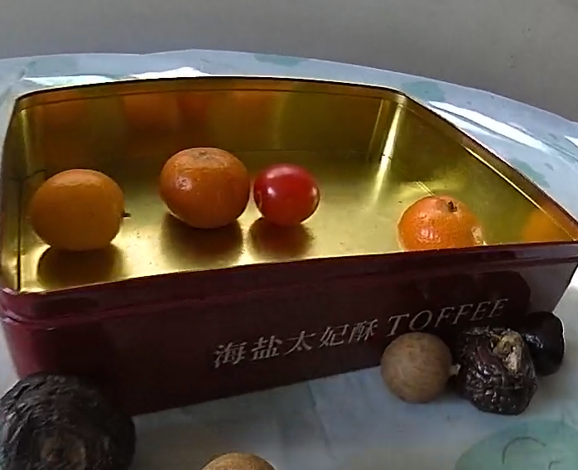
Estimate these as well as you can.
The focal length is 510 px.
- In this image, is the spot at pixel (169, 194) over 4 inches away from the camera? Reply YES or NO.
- YES
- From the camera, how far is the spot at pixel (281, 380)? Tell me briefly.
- Roughly 6.4 inches.
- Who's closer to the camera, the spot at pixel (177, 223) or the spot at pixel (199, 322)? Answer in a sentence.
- The closer one is the spot at pixel (199, 322).
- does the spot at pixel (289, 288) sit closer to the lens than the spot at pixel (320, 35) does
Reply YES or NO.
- YES
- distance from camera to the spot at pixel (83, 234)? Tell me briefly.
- Roughly 7.6 inches from the viewpoint.
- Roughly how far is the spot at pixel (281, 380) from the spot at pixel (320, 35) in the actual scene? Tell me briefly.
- Just about 23.3 inches.
